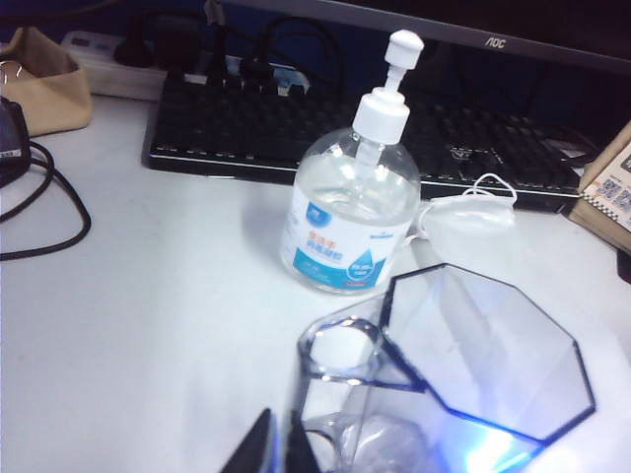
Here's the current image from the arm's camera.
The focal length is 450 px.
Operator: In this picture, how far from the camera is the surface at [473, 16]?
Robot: ~43.2 cm
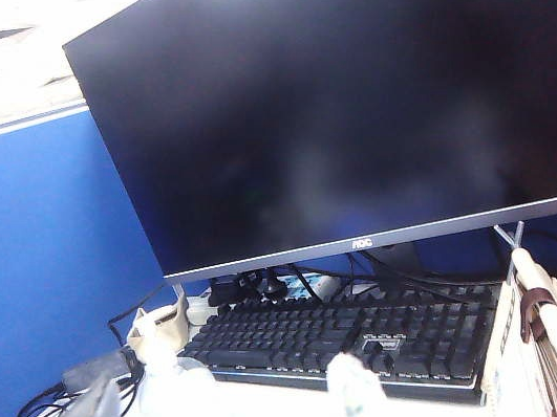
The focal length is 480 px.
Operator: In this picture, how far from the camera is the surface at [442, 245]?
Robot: ~63.4 cm
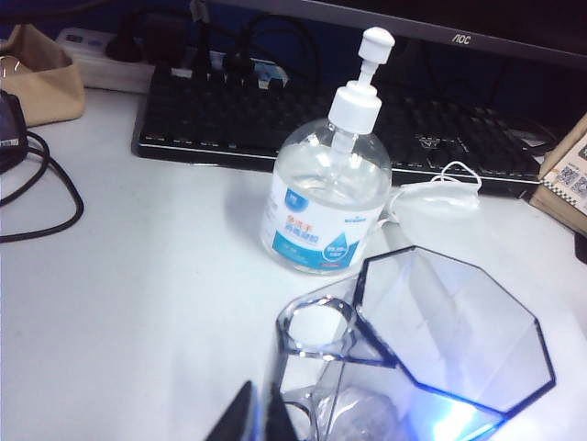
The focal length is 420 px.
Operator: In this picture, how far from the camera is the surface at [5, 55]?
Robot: ~42.2 cm
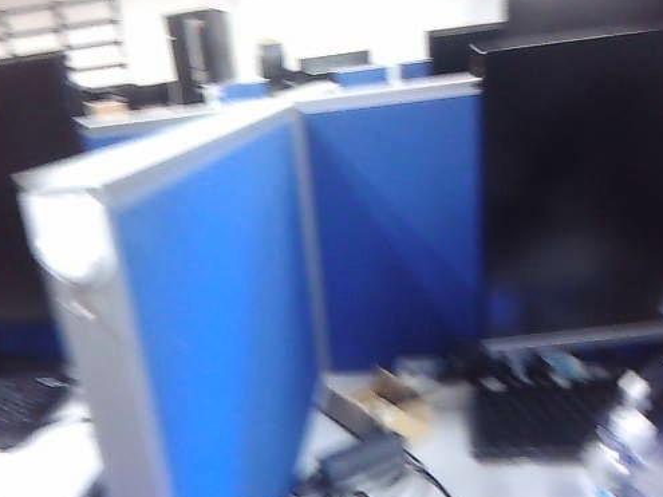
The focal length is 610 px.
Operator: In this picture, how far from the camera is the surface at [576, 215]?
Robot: ~70.9 cm
